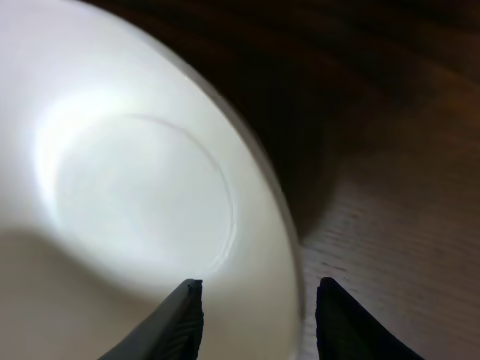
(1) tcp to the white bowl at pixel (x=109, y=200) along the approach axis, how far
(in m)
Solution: 0.079 m
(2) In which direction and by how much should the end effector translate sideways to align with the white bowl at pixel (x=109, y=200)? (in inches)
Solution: 3.0 in left
